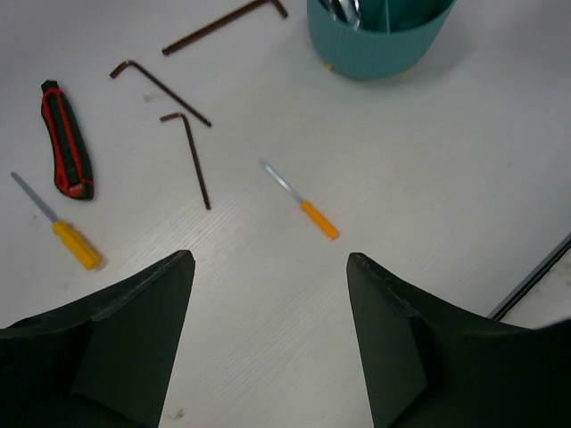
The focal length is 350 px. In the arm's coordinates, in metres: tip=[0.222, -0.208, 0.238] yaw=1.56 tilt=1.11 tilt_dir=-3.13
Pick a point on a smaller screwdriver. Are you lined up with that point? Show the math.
Smaller screwdriver: at (314, 214)
Where the gripper would land if lowered straight down: (288, 283)
Error right in the picture ≈ 0.028 m
Error up in the picture ≈ 0.072 m
Picture right, in the arm's axes = (cos(yaw), sin(yaw)) = (cos(1.56), sin(1.56)) = (0.011, 1.000)
Picture up, in the arm's axes = (-sin(yaw), cos(yaw)) = (-1.000, 0.011)
Move = error right · picture right + error up · picture up = 0.028 · (0.011, 1.000) + 0.072 · (-1.000, 0.011) = (-0.072, 0.029) m
Goal = tip + move = (0.222, -0.208) + (-0.072, 0.029) = (0.150, -0.179) m
Length of the move = √((-0.072)² + 0.029²) = 0.078 m
Lined up (within 0.02 m)? 0.078 ≥ 0.02, so no
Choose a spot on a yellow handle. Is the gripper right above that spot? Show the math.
Yellow handle: at (72, 240)
Where the gripper would land if lowered straight down: (288, 283)
Error right in the picture ≈ -0.233 m
Error up in the picture ≈ 0.044 m
Picture right, in the arm's axes = (cos(yaw), sin(yaw)) = (cos(1.56), sin(1.56)) = (0.011, 1.000)
Picture up, in the arm's axes = (-sin(yaw), cos(yaw)) = (-1.000, 0.011)
Move = error right · picture right + error up · picture up = -0.233 · (0.011, 1.000) + 0.044 · (-1.000, 0.011) = (-0.047, -0.233) m
Goal = tip + move = (0.222, -0.208) + (-0.047, -0.233) = (0.175, -0.441) m
Length of the move = √((-0.047)² + (-0.233)²) = 0.238 m
Lined up (within 0.02 m)? 0.238 ≥ 0.02, so no
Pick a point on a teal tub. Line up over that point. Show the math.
Teal tub: at (407, 39)
Where the gripper would land if lowered straight down: (288, 283)
Error right in the picture ≈ 0.115 m
Error up in the picture ≈ 0.219 m
Picture right, in the arm's axes = (cos(yaw), sin(yaw)) = (cos(1.56), sin(1.56)) = (0.011, 1.000)
Picture up, in the arm's axes = (-sin(yaw), cos(yaw)) = (-1.000, 0.011)
Move = error right · picture right + error up · picture up = 0.115 · (0.011, 1.000) + 0.219 · (-1.000, 0.011) = (-0.218, 0.117) m
Goal = tip + move = (0.222, -0.208) + (-0.218, 0.117) = (0.004, -0.091) m
Length of the move = √((-0.218)² + 0.117²) = 0.247 m
Lined up to begin with (within 0.02 m)? 0.247 ≥ 0.02, so no
